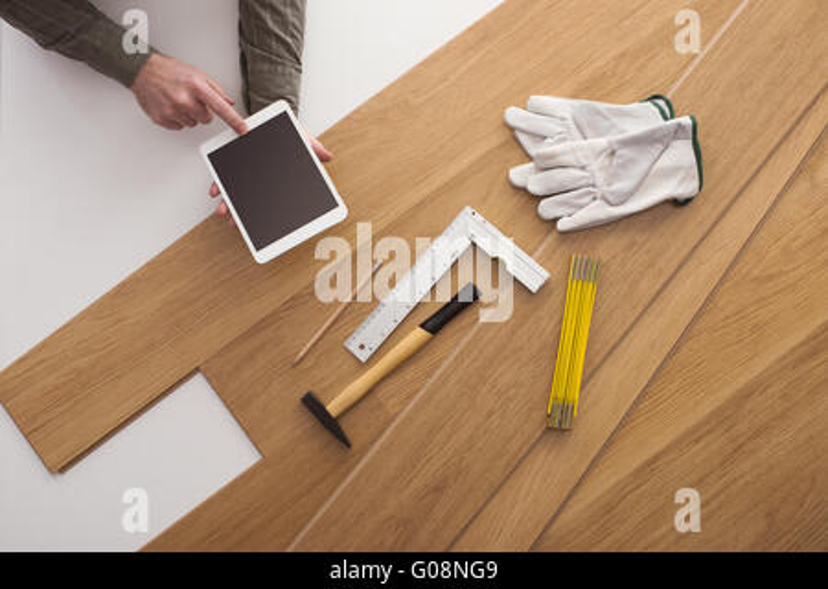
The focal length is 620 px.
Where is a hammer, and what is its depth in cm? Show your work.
Position in the image: (387, 365)
Endpoints: (321, 422), (475, 288)
Span in pixels = sqrt((475 - 321)^2 + (422 - 288)^2) = 204 px
Actual span: about 27.7 cm
Distance from the camera = focal length * actual span / span in pixels = 620 * 27.7 / 204 = 84.2 cm
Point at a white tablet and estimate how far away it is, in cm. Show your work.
Position in the image: (273, 183)
Endpoints: (247, 120), (302, 240)
Span in pixels = sqrt((302 - 247)^2 + (240 - 120)^2) = 132 px
Actual span: about 17.5 cm
Distance from the camera = focal length * actual span / span in pixels = 620 * 17.5 / 132 = 82.2 cm
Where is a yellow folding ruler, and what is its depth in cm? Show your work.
Position in the image: (573, 343)
Endpoints: (558, 427), (586, 258)
Span in pixels = sqrt((586 - 558)^2 + (427 - 258)^2) = 171 px
Actual span: about 23.0 cm
Distance from the camera = focal length * actual span / span in pixels = 620 * 23.0 / 171 = 83.4 cm
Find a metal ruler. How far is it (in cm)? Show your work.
Position in the image: (435, 271)
Endpoints: (345, 345), (505, 236)
Span in pixels = sqrt((505 - 345)^2 + (345 - 236)^2) = 194 px
Actual span: about 27.0 cm
Distance from the camera = focal length * actual span / span in pixels = 620 * 27.0 / 194 = 86.3 cm
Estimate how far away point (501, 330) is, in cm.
83.4
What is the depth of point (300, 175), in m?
0.814
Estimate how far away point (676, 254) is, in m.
0.843
